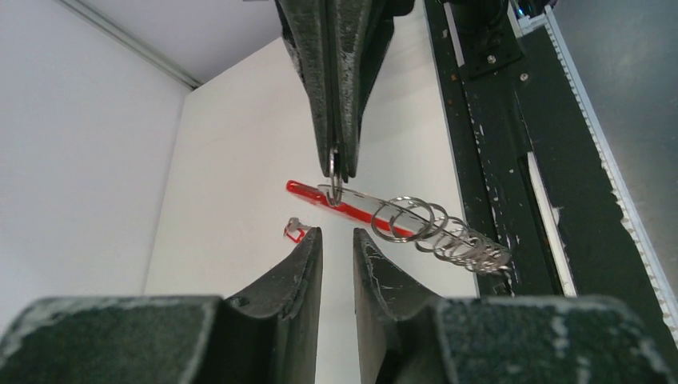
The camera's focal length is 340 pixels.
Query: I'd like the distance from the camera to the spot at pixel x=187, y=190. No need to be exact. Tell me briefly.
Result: Around 80cm.
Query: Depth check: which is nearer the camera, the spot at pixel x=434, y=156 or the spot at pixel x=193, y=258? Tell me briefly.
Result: The spot at pixel x=434, y=156 is closest.
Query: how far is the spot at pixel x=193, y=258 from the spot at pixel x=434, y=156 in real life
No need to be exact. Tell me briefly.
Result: My estimate is 52cm.
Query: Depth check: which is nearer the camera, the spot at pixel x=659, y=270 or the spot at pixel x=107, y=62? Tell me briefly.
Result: I'd say the spot at pixel x=659, y=270.
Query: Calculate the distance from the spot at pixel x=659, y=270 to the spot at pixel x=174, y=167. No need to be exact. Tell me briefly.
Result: Close to 92cm.
